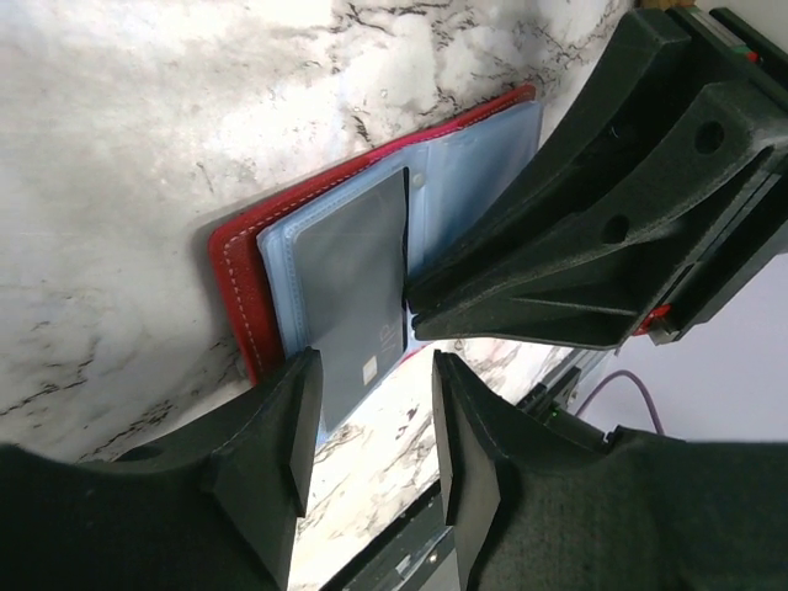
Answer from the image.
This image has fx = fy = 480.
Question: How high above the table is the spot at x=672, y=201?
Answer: 82 millimetres

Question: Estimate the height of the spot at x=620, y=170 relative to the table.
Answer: 59 millimetres

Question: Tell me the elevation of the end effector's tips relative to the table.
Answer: 29 millimetres

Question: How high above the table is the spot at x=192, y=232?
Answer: 0 millimetres

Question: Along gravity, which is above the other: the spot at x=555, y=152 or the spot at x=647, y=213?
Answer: the spot at x=647, y=213

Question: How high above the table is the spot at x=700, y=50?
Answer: 70 millimetres

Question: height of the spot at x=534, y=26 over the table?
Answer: 0 millimetres

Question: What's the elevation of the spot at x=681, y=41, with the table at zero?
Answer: 66 millimetres

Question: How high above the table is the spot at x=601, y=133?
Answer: 53 millimetres

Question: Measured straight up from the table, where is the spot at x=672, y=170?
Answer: 79 millimetres

